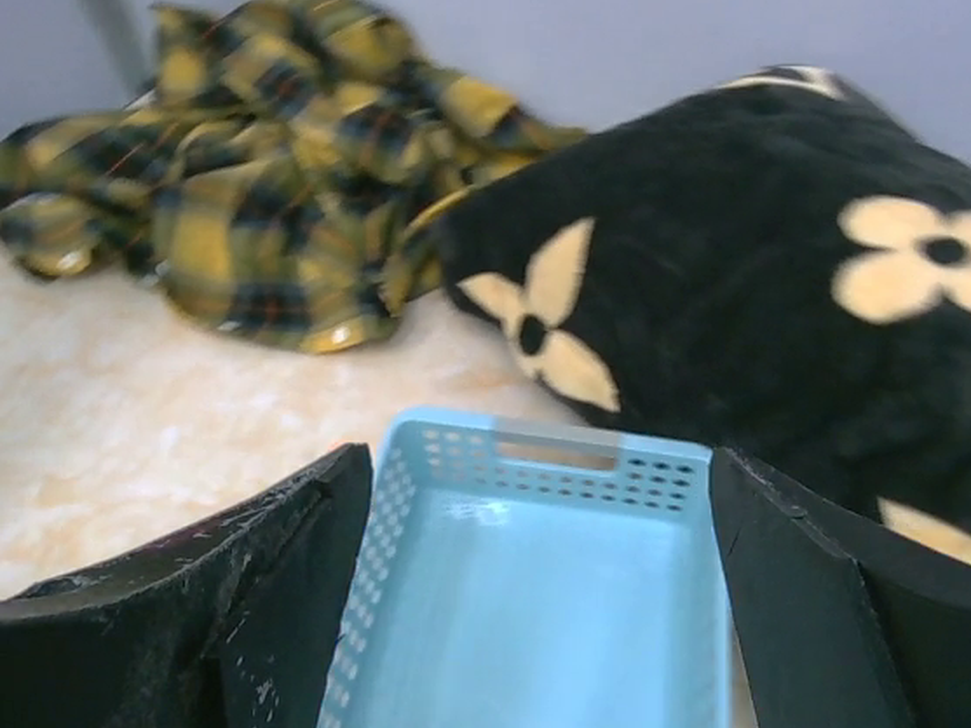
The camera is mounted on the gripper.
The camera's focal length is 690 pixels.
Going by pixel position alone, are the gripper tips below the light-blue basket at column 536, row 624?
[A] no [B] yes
A
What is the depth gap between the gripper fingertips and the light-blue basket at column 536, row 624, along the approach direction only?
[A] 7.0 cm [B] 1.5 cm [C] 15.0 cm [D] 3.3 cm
A
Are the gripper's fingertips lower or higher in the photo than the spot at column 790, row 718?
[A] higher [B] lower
A
